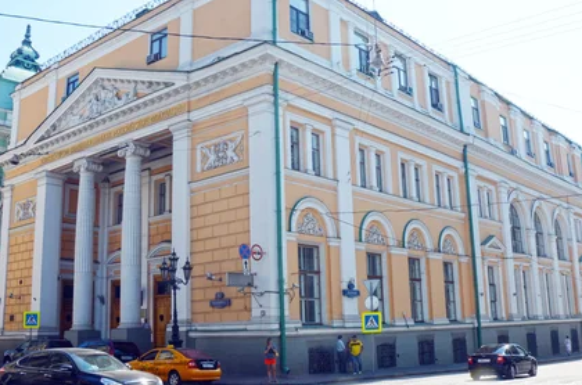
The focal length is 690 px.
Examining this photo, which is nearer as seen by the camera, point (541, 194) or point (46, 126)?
point (46, 126)

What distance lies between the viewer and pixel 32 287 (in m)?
34.2

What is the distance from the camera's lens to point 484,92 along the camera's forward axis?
40497mm

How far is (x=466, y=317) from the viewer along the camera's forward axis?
33723 mm

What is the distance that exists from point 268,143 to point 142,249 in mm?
10346

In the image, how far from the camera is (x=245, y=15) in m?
26.6

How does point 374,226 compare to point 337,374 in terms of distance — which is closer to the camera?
point 337,374

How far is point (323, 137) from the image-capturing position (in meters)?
27.6

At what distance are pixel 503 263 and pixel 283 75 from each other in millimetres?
19286

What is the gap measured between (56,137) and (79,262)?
6.58m

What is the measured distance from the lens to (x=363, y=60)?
3034 centimetres

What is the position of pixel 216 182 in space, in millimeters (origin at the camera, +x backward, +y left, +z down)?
(-26268, 2821, -398)

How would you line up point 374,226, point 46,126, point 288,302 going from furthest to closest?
point 46,126 > point 374,226 > point 288,302

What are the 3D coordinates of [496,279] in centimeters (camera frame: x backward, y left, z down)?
(-3733, -1125, 473)

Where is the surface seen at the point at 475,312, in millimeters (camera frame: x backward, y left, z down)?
(-34143, -9238, 5984)

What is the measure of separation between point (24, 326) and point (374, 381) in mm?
19381

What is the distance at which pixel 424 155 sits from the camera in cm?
3342

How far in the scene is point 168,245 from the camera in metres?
30.8

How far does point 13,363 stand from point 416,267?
19.9 meters

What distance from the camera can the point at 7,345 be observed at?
3525cm

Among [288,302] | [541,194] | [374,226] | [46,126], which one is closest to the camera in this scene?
[288,302]

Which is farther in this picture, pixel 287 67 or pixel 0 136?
pixel 0 136

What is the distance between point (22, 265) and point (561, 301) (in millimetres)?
32372
